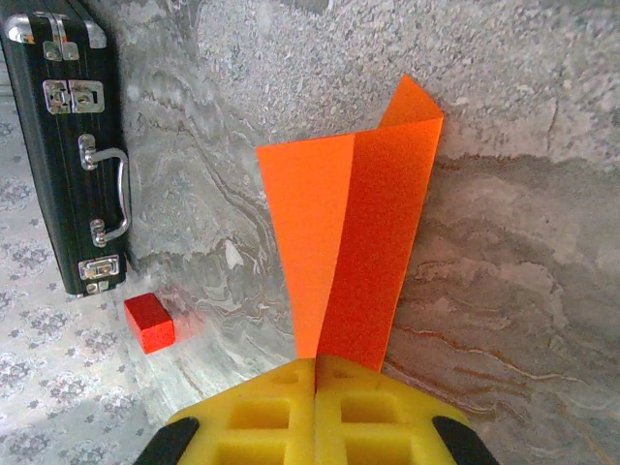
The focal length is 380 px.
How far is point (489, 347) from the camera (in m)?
0.106
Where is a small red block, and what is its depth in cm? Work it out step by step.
Location: (148, 322)
Edges: (133, 330), (167, 313)
Apparent size = √((167 − 133)² + (330 − 313)²) = 38 px
Actual size ≈ 3.5 cm
Depth = focal length × actual size / apparent size = 380 × 3.5 / 38 = 35.0 cm
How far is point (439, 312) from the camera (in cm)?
11.7
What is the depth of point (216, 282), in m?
0.255
